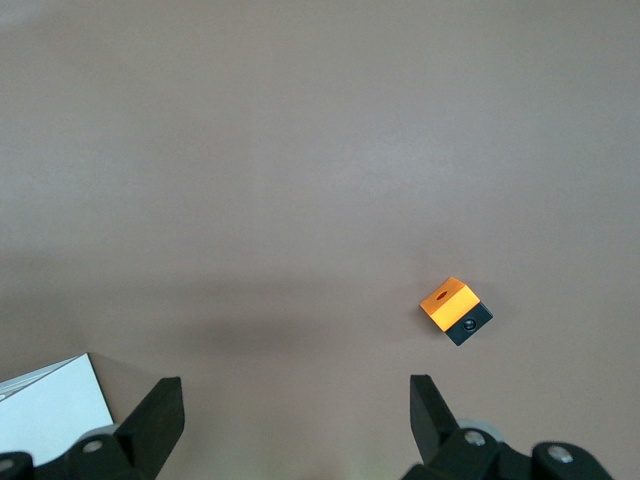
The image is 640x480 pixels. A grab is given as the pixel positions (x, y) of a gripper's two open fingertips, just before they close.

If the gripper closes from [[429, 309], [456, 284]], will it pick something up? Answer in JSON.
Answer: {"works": false, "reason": "too_narrow"}

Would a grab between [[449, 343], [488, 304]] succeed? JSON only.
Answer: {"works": true}

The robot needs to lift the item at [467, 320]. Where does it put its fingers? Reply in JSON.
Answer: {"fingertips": [[434, 330], [477, 292]]}

